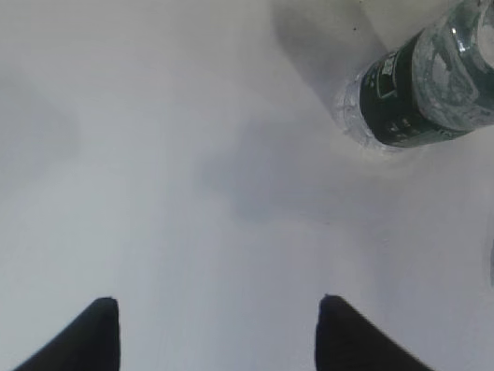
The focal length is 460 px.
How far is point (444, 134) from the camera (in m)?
0.234
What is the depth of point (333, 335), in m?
0.105
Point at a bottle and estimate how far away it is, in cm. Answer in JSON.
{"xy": [437, 89], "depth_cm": 20.9}
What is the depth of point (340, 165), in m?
0.297
